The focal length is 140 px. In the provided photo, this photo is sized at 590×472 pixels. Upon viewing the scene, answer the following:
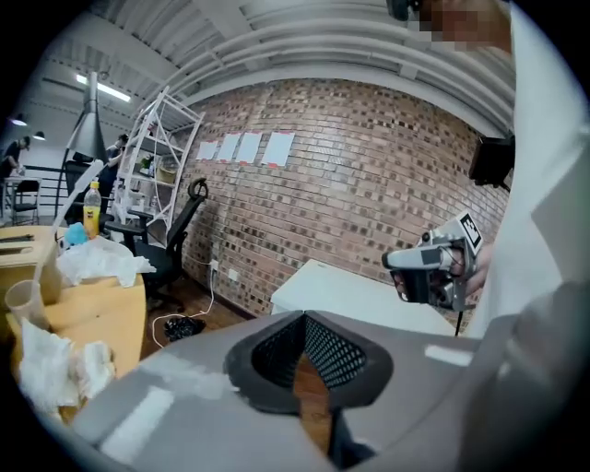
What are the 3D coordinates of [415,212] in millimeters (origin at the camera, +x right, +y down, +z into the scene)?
(775, -186, 770)

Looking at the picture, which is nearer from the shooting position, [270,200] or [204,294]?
[270,200]

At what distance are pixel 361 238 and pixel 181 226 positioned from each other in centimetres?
118.4

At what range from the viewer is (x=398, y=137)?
0.761 meters

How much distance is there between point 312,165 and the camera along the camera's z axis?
941 millimetres

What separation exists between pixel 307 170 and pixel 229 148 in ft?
2.799

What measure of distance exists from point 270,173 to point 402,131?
1.082 metres

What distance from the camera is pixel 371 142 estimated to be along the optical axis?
81.9cm

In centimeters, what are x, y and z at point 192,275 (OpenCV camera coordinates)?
(-121.7, 39.9, 133.2)

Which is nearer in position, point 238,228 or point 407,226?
point 407,226

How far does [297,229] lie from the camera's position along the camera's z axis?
38.96 inches

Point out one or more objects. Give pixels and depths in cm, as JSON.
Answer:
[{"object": "white table", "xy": [349, 295], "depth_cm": 52.7}]

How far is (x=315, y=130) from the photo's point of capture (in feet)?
3.011

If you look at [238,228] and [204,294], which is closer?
[238,228]

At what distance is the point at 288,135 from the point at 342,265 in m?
1.102

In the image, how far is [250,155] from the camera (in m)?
1.070

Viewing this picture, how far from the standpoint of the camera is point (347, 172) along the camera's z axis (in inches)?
34.66

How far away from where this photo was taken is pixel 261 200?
1.056 meters
